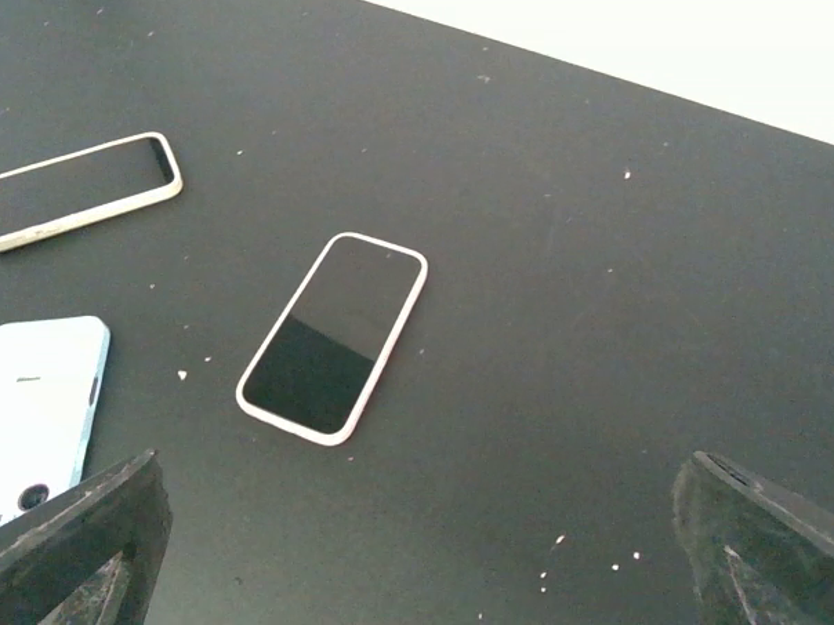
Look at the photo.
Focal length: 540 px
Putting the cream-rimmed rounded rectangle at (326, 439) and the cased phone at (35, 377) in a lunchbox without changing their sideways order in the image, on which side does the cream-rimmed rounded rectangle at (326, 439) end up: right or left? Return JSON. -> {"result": "right"}
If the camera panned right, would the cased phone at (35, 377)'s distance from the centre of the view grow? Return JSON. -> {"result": "yes"}
